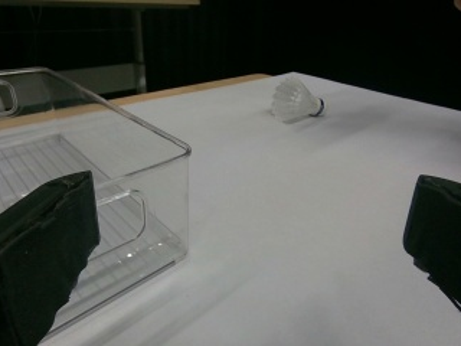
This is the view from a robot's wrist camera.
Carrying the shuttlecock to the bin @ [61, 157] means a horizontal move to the left in the frame.
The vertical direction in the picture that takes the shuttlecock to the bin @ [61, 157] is down.
